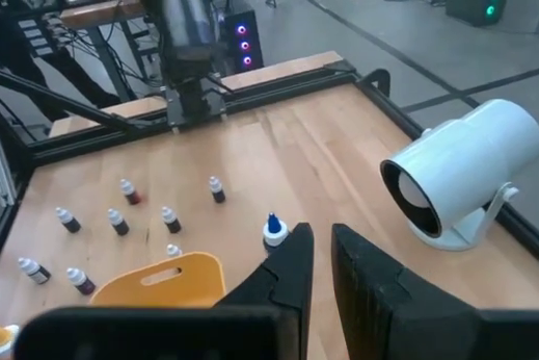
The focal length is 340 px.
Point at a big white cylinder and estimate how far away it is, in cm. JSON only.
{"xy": [446, 173], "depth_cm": 35.2}
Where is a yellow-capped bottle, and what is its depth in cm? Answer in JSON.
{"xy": [0, 336], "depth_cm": 30.9}
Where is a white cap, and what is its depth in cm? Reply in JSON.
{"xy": [77, 276], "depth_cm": 43.9}
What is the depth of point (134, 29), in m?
3.289
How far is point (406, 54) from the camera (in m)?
2.882
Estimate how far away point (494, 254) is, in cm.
43.0
